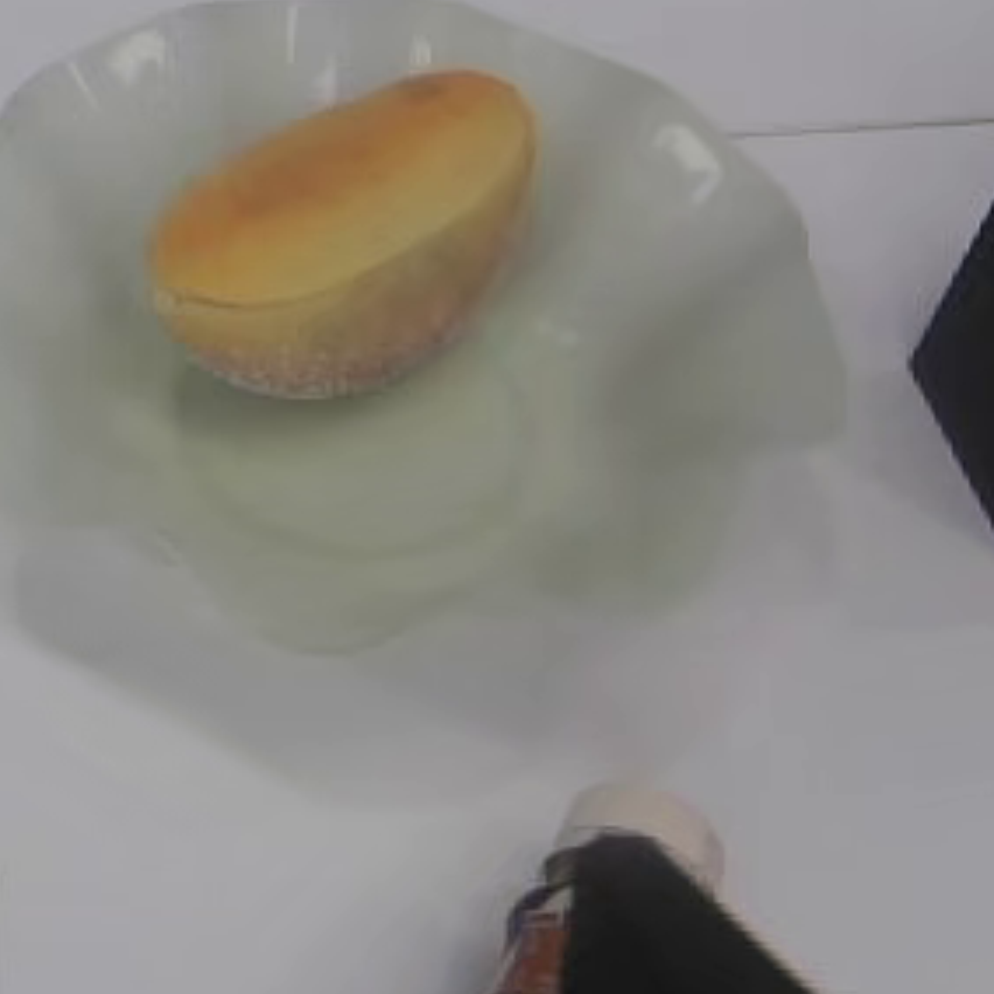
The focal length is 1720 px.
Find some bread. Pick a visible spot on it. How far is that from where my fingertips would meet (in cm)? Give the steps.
Where the fingertips would meet: at (276, 963), depth ≈ 12.0 cm
Bread: at (337, 250), depth ≈ 40.1 cm
Ahead = object depth − fingertip depth = 40.1 − 12.0 = 28.1 cm
Right of the fingertips ≈ 2.0 cm
Down from the fingertips ≈ -9.2 cm
Distance = √(ahead² + right² + down²) = √(28.1² + 2.0² + (-9.2)²) = 29.6 cm
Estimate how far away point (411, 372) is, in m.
0.45
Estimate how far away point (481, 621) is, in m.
0.41
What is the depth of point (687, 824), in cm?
33.1
